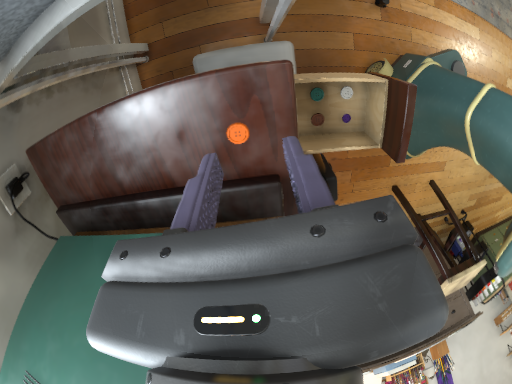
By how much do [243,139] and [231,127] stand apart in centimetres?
1.9

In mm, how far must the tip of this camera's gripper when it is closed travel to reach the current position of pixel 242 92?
83

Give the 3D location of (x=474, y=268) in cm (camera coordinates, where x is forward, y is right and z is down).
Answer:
(63.8, 117.3, 41.1)

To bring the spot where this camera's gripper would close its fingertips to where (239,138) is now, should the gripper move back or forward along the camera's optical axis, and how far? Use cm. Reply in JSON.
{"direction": "forward", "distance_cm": 6.8}

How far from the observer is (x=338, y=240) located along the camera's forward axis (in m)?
0.055

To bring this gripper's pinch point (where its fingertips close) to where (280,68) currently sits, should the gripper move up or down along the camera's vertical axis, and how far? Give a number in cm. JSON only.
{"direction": "up", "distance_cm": 9.2}

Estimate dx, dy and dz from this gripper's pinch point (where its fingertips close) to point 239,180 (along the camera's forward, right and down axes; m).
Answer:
(0.094, -0.016, 0.012)

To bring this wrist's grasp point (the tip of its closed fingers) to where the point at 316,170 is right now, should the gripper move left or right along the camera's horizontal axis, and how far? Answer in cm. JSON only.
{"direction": "right", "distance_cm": 3.4}

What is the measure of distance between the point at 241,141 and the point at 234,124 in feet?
0.067

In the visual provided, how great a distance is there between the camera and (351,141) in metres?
0.329

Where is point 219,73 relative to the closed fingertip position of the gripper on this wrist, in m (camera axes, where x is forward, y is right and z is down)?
(0.028, -0.032, -0.088)

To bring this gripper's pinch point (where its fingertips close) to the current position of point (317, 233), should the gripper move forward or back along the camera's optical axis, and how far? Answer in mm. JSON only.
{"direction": "back", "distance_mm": 92}

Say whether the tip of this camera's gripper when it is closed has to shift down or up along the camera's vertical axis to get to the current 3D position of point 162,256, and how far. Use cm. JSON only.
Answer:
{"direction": "down", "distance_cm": 4.7}

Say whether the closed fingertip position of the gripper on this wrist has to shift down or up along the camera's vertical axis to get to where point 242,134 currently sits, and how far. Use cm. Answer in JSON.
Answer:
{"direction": "up", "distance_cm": 3.5}

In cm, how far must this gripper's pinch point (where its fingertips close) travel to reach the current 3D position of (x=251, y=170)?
9.5

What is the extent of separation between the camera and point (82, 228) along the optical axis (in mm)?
280

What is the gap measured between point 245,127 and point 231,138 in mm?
20

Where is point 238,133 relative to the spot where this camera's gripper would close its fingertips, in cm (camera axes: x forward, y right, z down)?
(6.4, -1.5, -3.6)

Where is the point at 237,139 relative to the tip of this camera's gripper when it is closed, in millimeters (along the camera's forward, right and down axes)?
(68, -16, -30)

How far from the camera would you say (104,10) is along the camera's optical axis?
0.467 m
